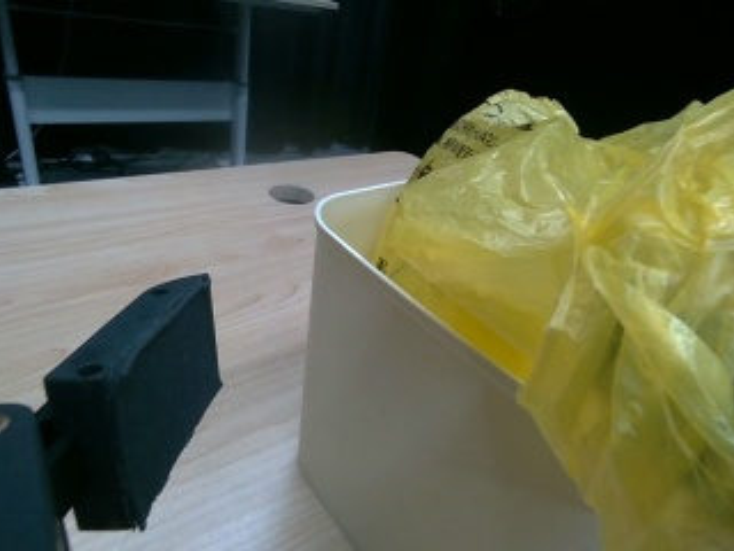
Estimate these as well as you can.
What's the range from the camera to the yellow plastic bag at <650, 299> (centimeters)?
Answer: 7.5
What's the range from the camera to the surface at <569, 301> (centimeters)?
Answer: 8.3
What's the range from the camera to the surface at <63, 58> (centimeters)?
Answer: 171.8
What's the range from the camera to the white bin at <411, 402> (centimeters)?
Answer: 17.2
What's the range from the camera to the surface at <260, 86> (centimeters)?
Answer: 220.2
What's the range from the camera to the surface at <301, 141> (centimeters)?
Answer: 248.2
